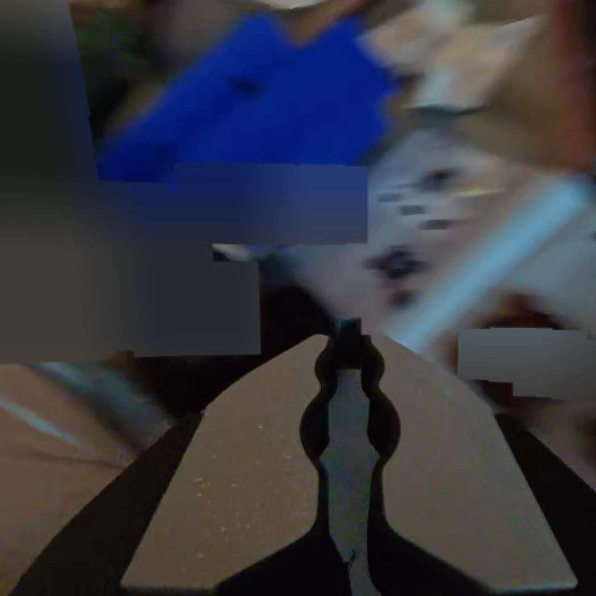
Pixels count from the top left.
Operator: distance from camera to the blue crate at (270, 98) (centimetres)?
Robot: 40.1 centimetres
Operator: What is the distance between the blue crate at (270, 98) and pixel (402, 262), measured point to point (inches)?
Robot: 6.6 inches
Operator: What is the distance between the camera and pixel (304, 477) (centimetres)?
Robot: 7.6 centimetres
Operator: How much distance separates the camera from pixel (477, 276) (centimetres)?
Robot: 30.8 centimetres
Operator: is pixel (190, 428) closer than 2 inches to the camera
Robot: no
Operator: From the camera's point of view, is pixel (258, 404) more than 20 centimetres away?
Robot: no
